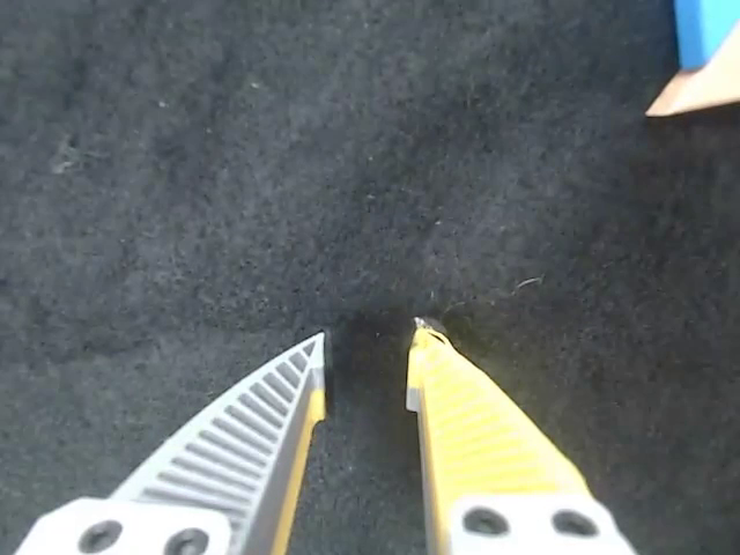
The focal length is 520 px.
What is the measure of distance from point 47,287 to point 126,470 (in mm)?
52

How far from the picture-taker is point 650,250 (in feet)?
0.41

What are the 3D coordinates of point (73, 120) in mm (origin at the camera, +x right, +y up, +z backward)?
(-61, 32, -113)

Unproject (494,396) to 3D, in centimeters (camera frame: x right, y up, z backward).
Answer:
(2.6, -2.4, -10.2)

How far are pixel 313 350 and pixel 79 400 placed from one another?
0.06 m

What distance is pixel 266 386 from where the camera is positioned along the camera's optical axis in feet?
0.34

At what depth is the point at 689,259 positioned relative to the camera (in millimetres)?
124

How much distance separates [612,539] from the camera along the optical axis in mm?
69

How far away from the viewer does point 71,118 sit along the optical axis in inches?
4.45

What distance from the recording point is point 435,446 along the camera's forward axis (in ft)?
0.30

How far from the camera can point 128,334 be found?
5.00 inches

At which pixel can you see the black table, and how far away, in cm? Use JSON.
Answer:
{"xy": [231, 174], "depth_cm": 11.6}

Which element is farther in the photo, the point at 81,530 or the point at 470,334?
the point at 470,334

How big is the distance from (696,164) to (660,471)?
8.0cm

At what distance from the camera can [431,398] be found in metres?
0.10

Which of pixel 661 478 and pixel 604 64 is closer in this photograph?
pixel 604 64

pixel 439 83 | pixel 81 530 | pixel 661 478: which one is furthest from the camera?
pixel 661 478
